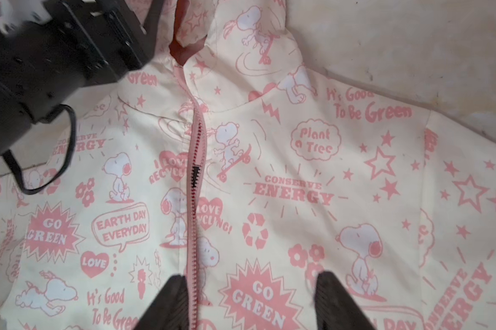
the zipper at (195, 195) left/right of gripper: left
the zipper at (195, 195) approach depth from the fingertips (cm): 18
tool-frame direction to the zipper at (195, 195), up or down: down
